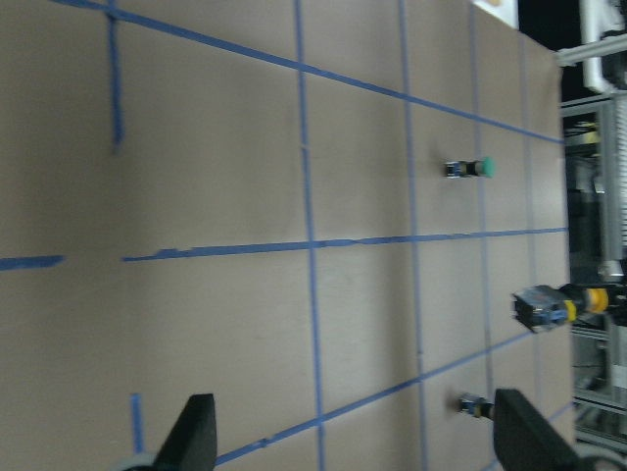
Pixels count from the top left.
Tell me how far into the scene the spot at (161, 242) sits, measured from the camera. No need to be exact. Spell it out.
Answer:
Forty-eight centimetres.
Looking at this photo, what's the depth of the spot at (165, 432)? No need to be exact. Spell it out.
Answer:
Forty-eight centimetres.
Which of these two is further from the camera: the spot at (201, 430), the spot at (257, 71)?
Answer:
The spot at (257, 71).
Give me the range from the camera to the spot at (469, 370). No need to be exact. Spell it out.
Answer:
Ninety centimetres.
